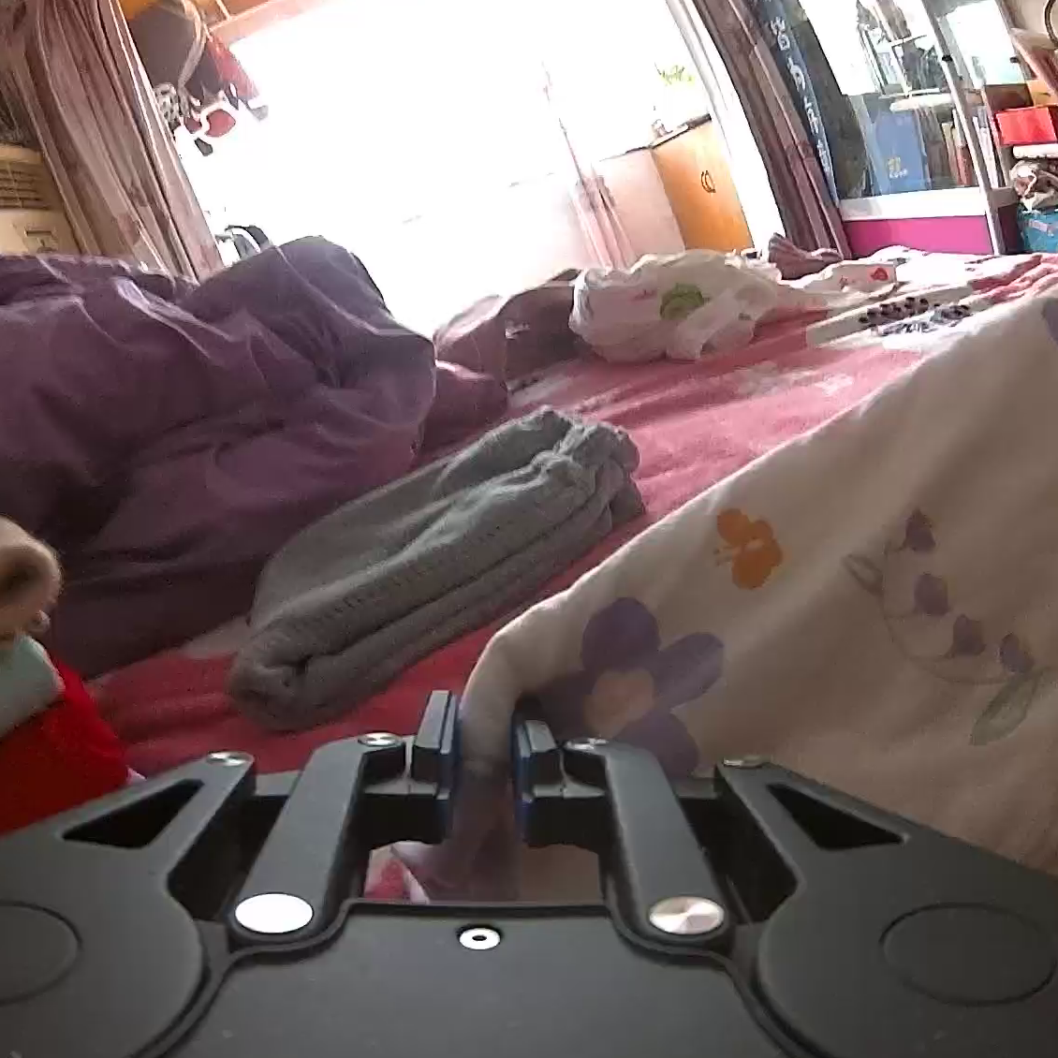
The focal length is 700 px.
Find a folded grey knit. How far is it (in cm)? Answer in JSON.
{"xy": [450, 546], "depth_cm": 34.6}
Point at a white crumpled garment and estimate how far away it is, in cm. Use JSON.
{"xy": [673, 307], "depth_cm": 64.3}
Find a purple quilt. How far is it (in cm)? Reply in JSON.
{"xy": [104, 396], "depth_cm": 47.4}
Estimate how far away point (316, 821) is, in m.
0.08
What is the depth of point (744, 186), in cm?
192.7
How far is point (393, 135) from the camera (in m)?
2.96
